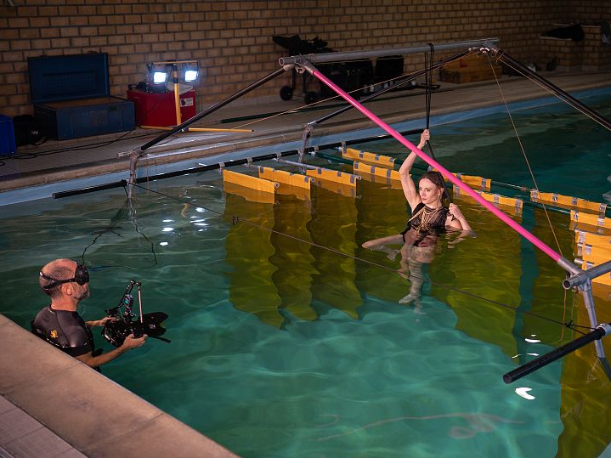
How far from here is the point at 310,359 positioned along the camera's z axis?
5.67 metres

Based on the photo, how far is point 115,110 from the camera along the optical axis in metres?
12.4

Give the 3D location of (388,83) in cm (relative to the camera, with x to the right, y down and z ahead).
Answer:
(180, -314, 1663)

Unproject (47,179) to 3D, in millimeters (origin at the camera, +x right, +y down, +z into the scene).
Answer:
(-3292, -628, 9815)

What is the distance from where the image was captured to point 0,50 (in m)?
12.0

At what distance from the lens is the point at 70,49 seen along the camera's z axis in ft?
42.4

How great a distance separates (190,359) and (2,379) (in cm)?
159

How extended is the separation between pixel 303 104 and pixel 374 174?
5544 millimetres

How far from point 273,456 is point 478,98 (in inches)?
495

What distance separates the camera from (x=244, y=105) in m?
15.6

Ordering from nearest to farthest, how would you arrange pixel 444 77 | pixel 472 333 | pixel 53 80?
pixel 472 333
pixel 53 80
pixel 444 77

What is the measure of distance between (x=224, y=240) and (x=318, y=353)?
2781 millimetres

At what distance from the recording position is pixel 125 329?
213 inches

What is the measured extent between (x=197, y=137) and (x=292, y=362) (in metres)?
7.19

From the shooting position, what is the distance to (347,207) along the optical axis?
361 inches

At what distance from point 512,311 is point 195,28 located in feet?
33.2

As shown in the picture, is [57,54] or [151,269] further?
[57,54]

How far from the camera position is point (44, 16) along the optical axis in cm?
1246

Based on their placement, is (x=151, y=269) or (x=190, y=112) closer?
(x=151, y=269)

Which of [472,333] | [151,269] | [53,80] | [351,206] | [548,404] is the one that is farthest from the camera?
[53,80]

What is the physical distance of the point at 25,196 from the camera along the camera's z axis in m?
9.74

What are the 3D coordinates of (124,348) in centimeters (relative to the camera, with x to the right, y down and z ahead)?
(-123, 81, 522)

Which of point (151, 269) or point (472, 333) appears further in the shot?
point (151, 269)
